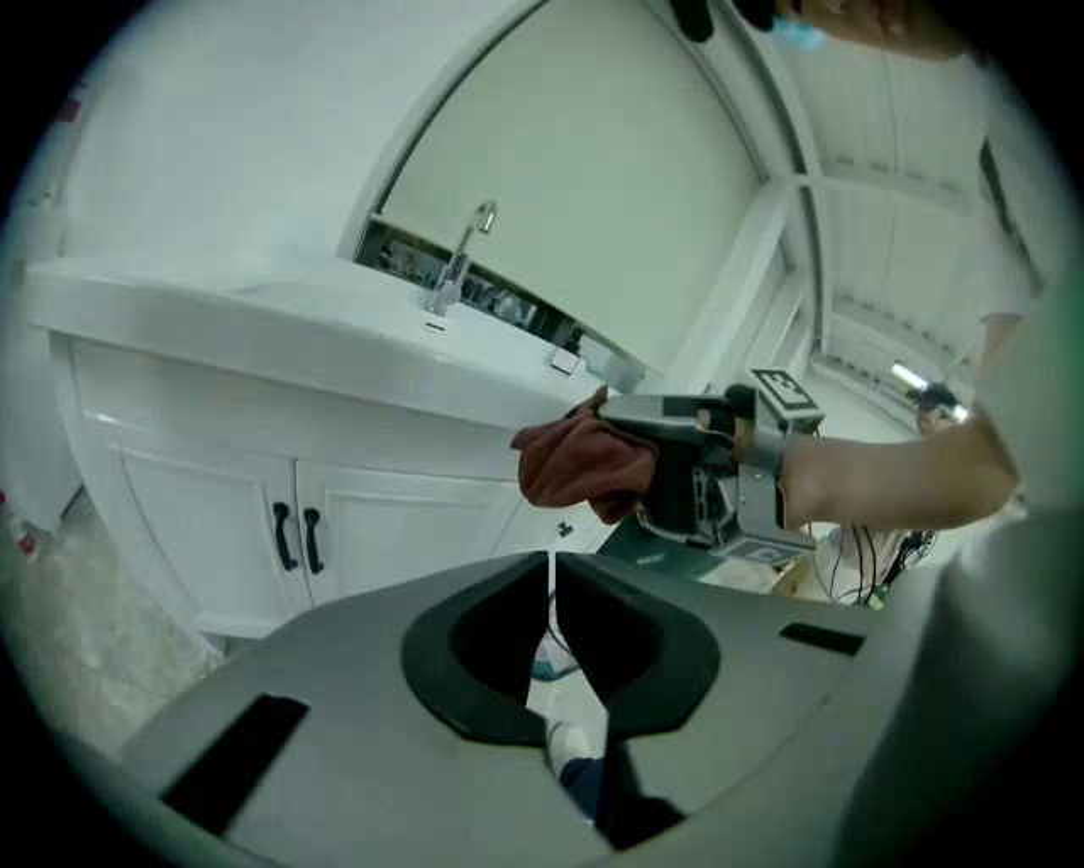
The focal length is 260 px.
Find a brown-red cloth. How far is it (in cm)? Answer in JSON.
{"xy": [578, 460], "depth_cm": 18.3}
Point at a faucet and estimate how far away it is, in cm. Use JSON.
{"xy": [446, 294], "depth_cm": 47.2}
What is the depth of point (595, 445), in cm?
18.4
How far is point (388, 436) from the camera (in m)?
0.231
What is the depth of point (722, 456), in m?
0.163
